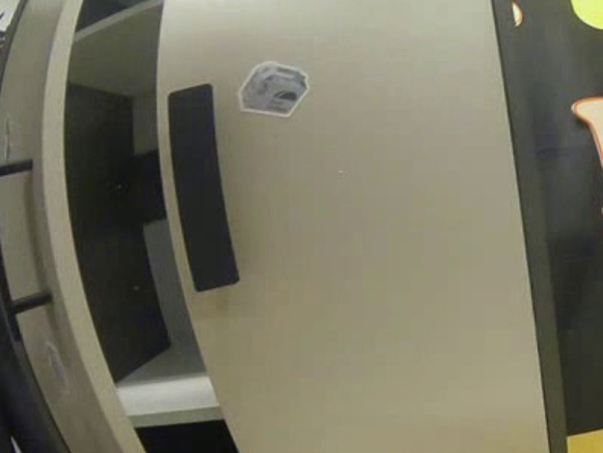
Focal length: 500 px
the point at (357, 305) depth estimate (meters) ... 0.339
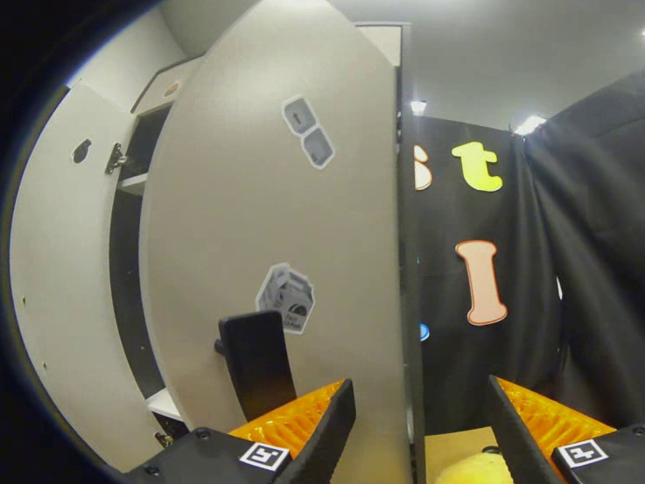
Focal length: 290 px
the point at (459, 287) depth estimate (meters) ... 0.786
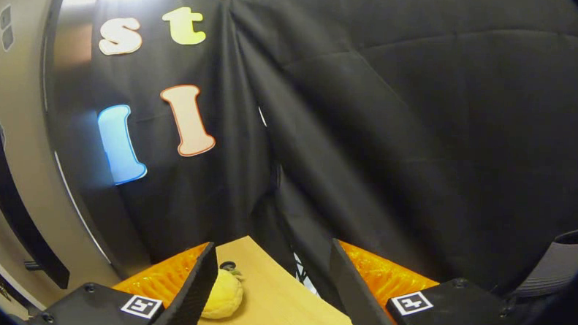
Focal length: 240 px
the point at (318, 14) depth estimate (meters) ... 0.656
